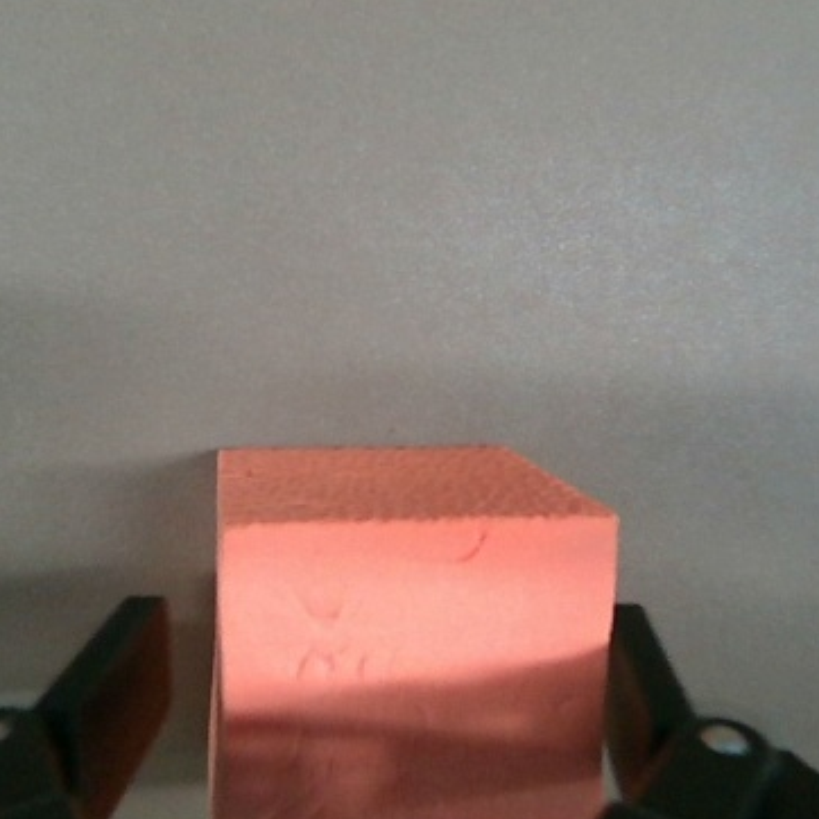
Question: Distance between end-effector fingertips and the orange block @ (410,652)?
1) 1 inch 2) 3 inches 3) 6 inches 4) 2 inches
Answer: 4)

